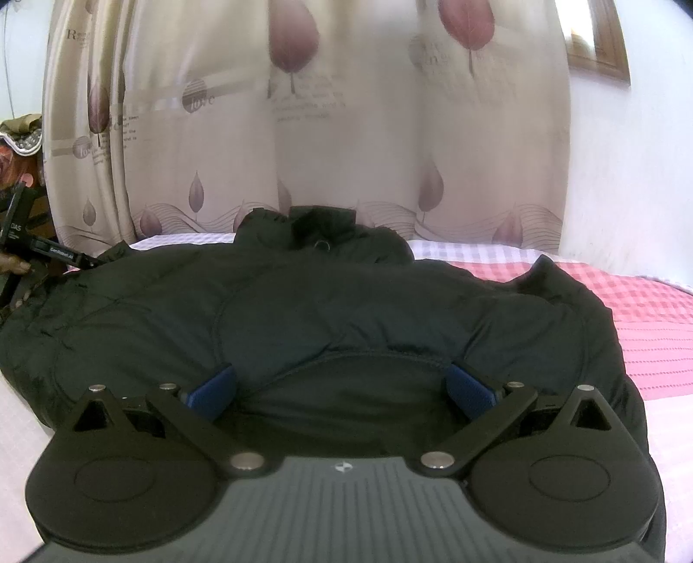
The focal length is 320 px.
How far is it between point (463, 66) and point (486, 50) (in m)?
0.047

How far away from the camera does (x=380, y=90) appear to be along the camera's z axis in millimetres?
405

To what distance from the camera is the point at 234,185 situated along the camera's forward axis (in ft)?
1.903

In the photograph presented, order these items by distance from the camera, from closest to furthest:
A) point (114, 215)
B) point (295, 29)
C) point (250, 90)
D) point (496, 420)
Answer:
point (496, 420) < point (295, 29) < point (250, 90) < point (114, 215)

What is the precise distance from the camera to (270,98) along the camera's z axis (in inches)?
18.61

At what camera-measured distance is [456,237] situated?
0.503 meters

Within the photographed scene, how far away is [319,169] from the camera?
0.496 meters

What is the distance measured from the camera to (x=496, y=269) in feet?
1.450

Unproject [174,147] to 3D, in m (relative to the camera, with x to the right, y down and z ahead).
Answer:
(-0.378, -0.315, 0.575)

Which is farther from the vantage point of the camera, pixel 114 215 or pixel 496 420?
pixel 114 215

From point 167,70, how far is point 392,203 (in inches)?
22.33

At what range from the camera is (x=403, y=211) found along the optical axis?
50.0cm

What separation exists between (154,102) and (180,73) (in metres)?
0.089

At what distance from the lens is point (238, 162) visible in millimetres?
554

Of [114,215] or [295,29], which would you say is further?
[114,215]

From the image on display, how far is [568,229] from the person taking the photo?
43.7cm

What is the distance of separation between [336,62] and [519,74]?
0.275 metres

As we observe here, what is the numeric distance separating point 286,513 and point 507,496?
38 millimetres

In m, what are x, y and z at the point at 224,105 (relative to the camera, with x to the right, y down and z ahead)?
(-0.239, -0.359, 0.512)

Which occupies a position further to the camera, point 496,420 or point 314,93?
point 314,93

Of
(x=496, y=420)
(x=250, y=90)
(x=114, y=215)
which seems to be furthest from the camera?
(x=114, y=215)

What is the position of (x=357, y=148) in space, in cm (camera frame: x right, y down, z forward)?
(1.4, -22.0, 46.1)

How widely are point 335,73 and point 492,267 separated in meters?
0.377
